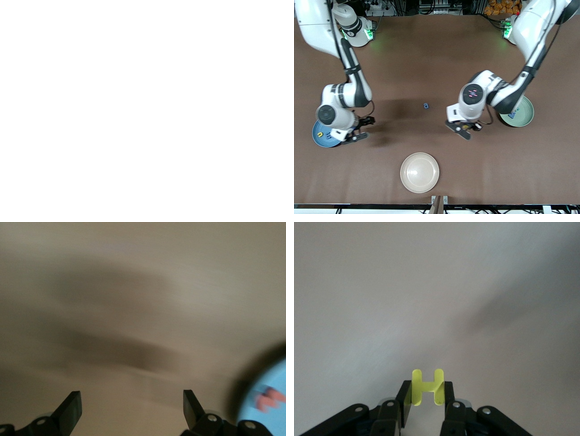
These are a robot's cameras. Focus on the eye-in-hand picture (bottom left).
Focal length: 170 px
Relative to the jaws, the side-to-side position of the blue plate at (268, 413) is 17.1 cm to the right.
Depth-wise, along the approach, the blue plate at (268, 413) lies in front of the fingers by 4.9 cm.
